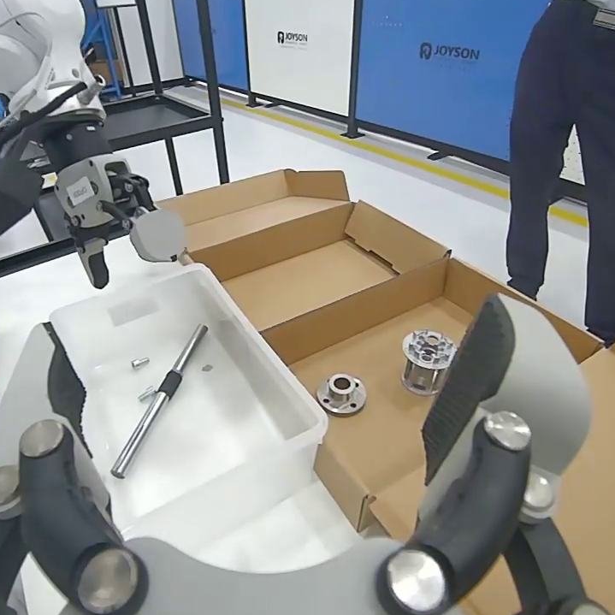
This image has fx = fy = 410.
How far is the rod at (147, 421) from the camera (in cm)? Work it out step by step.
True size ≈ 20.6 cm
Edges: (115, 476), (205, 325)
Apparent size = √((205 - 115)² + (476 - 325)²) = 176 px
Depth = focal length · true size / apparent size = 410 · 20.6 / 176 = 48.0 cm
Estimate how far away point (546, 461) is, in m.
0.079
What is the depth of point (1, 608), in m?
0.068
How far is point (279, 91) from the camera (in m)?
3.349
